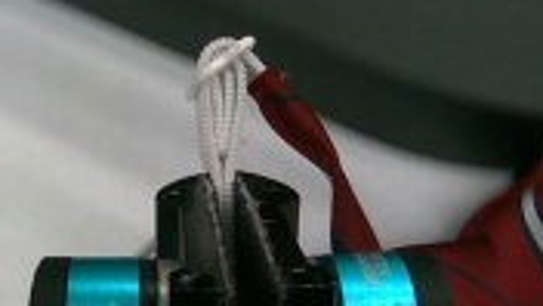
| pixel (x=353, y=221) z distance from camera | 161 millimetres |
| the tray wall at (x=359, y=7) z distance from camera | 196 millimetres |
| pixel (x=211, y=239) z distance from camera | 91 millimetres |
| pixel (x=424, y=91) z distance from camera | 152 millimetres |
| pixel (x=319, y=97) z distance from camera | 169 millimetres |
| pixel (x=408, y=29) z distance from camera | 194 millimetres |
